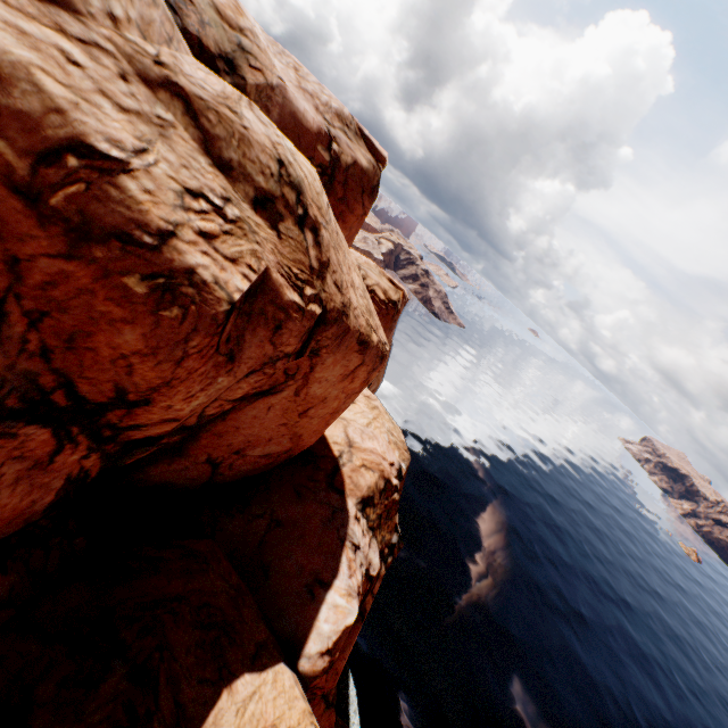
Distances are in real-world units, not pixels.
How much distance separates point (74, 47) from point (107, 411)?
645 cm

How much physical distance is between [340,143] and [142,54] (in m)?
11.3

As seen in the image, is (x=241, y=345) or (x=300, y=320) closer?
(x=241, y=345)

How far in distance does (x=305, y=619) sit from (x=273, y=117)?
19.2 metres

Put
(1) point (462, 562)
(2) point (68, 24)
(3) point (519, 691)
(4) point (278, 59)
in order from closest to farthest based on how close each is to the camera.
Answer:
(2) point (68, 24), (4) point (278, 59), (3) point (519, 691), (1) point (462, 562)

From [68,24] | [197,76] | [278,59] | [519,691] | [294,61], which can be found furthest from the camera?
[519,691]

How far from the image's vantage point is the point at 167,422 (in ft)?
27.0

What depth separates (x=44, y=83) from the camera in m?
5.49

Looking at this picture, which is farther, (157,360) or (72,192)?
(157,360)

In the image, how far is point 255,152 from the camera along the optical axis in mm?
9336

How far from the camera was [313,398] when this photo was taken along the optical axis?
48.6 ft

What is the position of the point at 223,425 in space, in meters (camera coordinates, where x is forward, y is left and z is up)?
(12.74, 4.92, -2.17)

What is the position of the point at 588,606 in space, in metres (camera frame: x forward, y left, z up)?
(55.06, -33.98, -36.74)

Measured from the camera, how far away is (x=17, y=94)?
527 centimetres

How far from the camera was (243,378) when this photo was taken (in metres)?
9.89

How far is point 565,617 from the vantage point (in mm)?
49562

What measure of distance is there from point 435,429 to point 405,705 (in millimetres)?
41881

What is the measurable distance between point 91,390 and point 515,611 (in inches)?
2083

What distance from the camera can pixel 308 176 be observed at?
11875 mm

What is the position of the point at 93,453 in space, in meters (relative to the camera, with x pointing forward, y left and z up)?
(7.91, 5.87, -1.94)

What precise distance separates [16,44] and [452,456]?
211 ft

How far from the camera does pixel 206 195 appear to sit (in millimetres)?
7820
